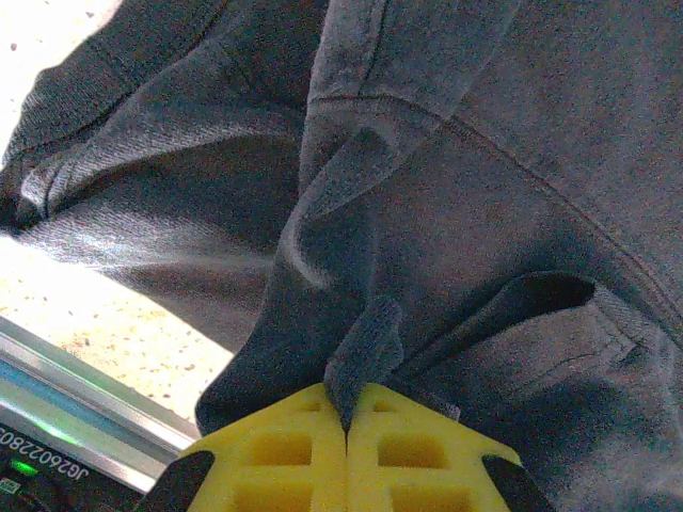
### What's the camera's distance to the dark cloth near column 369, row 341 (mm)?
About 84 mm.

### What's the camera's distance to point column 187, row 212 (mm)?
About 115 mm.

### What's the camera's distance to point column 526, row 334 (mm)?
About 143 mm.

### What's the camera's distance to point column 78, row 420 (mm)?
About 172 mm.

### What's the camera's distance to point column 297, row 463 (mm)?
About 71 mm.

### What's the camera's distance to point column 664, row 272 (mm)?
About 155 mm.

